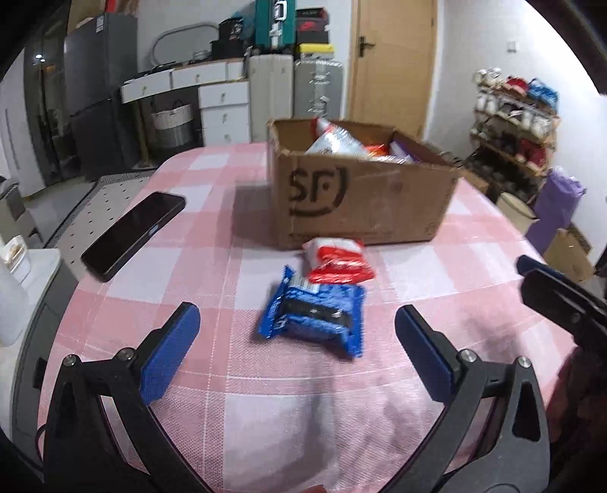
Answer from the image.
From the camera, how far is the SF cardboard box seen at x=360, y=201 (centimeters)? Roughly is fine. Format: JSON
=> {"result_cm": 21}
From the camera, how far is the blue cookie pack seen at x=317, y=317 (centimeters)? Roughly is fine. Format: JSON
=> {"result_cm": 15}
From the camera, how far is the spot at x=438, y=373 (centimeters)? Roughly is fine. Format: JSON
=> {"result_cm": 6}
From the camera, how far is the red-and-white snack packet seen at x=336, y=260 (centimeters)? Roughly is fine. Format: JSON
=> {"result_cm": 19}
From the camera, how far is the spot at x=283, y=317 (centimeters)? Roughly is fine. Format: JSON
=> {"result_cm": 16}
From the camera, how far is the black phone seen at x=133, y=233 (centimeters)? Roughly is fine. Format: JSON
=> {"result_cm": 24}
